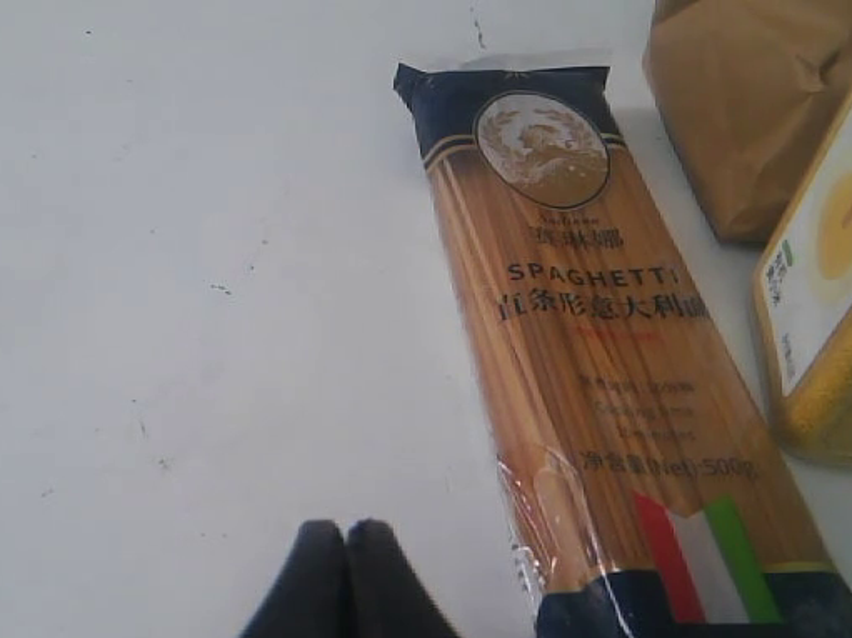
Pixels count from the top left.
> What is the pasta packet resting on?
The pasta packet is resting on a white surface.
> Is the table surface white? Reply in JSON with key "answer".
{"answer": "yes"}
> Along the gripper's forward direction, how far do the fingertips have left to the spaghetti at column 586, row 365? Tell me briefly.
Around 10.8 cm to go.
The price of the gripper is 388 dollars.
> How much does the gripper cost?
The gripper costs 388 dollars.
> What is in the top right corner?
a brown paper bag
